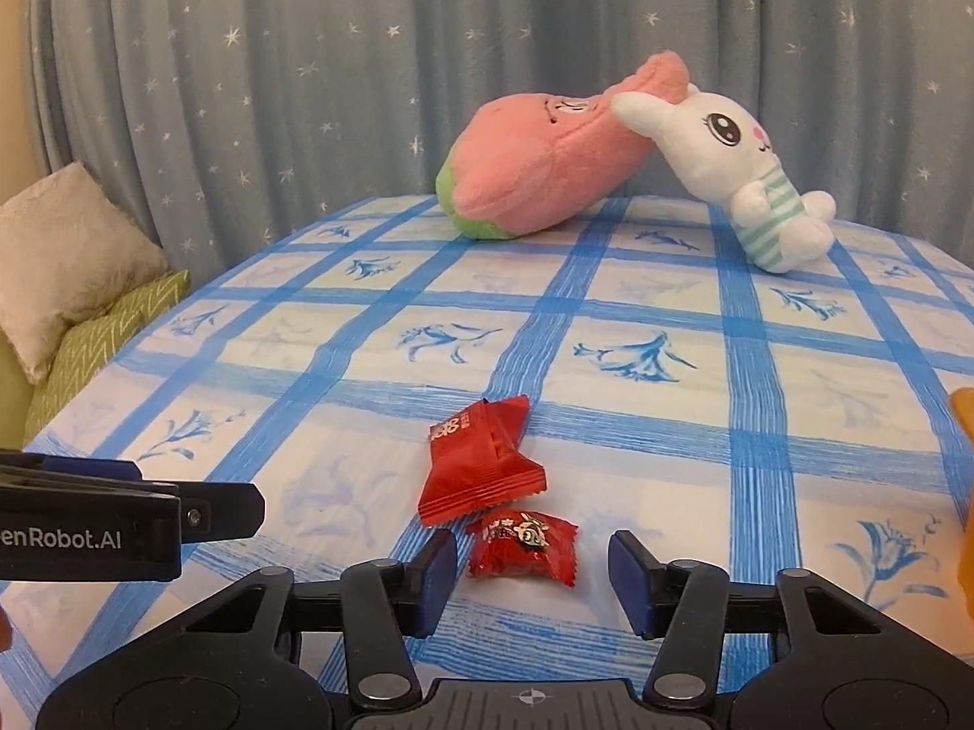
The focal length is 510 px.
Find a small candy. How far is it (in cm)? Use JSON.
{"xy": [523, 548], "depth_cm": 15.6}
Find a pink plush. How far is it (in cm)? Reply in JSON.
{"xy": [546, 157], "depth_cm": 34.7}
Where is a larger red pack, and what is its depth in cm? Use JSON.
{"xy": [482, 467], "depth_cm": 17.7}
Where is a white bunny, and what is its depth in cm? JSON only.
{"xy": [735, 170], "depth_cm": 30.2}
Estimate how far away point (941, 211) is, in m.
0.466
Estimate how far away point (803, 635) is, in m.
0.064
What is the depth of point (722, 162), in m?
0.298
